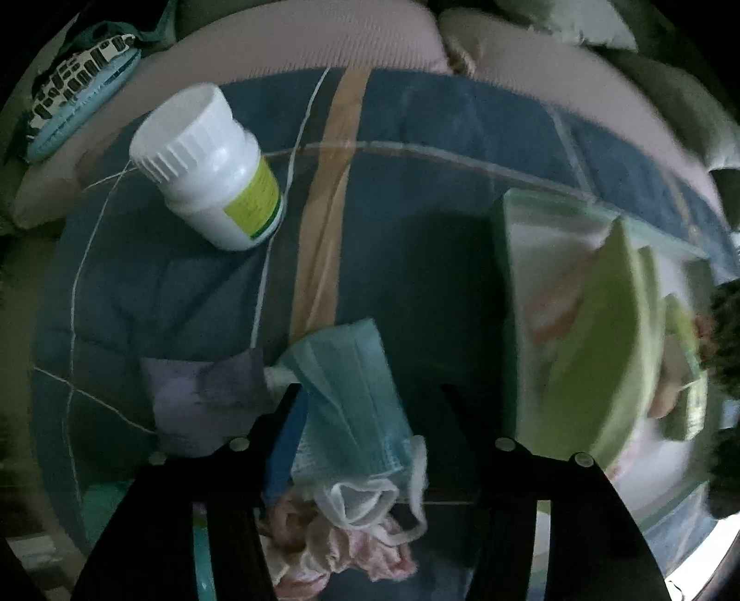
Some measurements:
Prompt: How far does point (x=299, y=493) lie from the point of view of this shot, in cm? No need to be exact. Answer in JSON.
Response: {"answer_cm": 11}

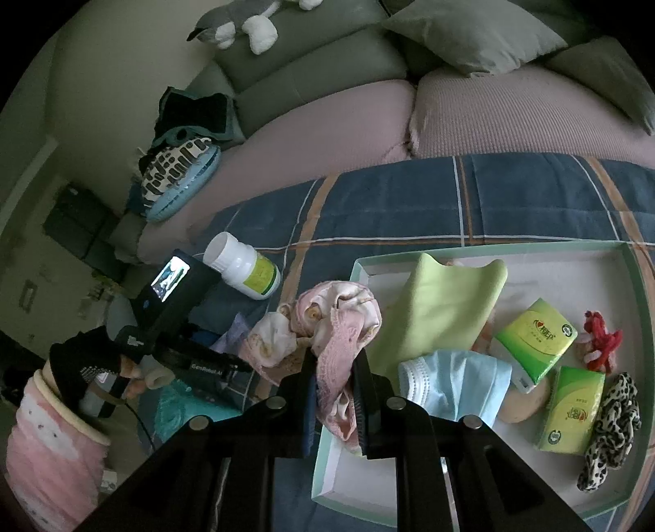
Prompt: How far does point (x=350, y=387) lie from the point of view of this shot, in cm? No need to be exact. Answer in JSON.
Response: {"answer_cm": 11}

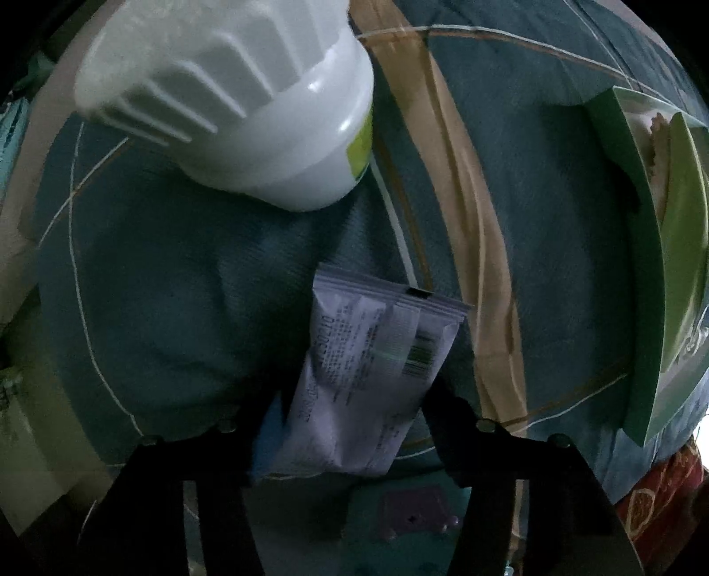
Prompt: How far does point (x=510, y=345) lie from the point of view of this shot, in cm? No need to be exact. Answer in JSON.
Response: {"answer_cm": 10}

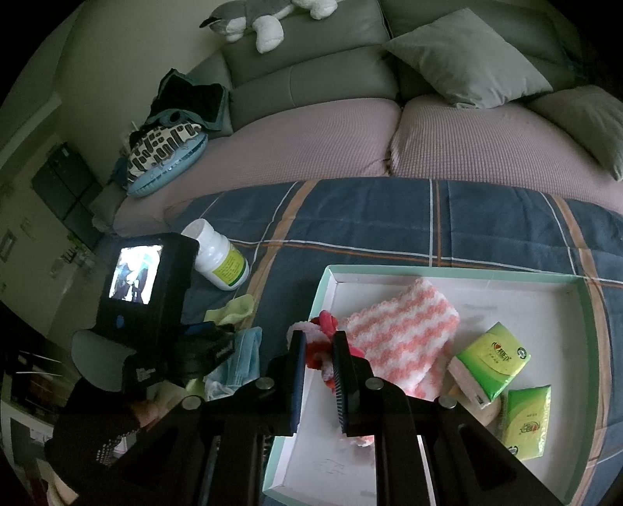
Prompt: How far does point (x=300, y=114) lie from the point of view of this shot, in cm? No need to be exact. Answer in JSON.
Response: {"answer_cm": 72}

